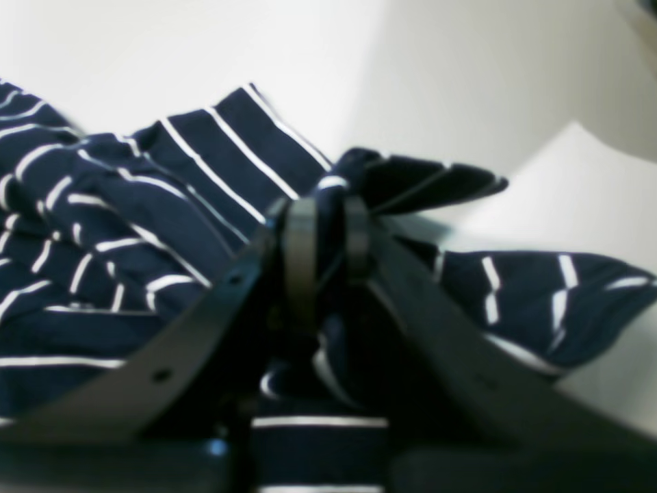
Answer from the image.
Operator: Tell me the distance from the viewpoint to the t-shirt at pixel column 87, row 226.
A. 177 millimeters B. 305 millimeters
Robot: A.
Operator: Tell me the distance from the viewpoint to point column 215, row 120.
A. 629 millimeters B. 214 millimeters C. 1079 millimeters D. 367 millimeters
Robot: B.
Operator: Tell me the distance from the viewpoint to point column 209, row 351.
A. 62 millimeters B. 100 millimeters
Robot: A.
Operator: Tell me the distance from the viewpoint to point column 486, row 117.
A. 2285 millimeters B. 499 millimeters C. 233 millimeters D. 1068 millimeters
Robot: C.
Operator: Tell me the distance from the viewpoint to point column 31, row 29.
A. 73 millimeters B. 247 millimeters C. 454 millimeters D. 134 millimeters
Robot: B.
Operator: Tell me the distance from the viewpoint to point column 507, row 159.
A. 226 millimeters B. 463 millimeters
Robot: A.
